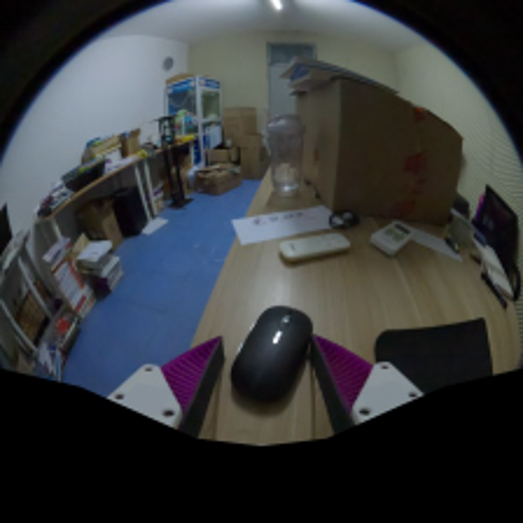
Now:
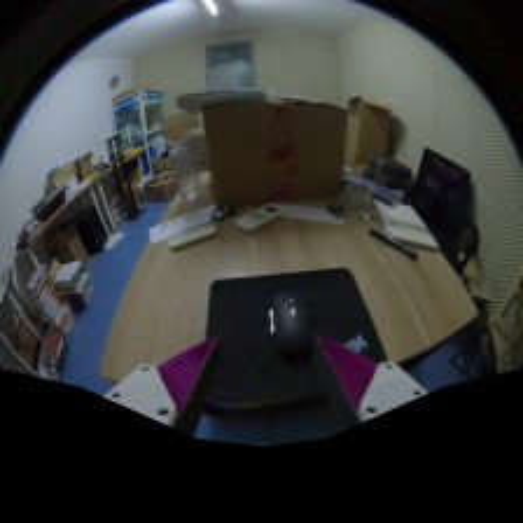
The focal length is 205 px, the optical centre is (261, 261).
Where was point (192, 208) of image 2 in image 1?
[291, 206]
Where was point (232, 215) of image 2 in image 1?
[357, 227]
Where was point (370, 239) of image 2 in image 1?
[482, 283]
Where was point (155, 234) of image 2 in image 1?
[245, 230]
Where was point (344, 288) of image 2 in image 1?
[482, 340]
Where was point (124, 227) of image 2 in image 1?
[167, 214]
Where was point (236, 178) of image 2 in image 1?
[366, 179]
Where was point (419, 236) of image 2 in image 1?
[504, 283]
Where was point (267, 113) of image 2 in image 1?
[408, 113]
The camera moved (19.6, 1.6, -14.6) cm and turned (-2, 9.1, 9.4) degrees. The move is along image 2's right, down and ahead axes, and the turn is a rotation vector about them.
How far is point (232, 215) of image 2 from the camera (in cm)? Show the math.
Same point in image 1: (357, 227)
Lens distortion: too large to triangulate
Depth: about 54.9 cm
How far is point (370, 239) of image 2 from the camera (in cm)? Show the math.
Same point in image 1: (482, 283)
Lens distortion: too large to triangulate
Depth: about 45.3 cm
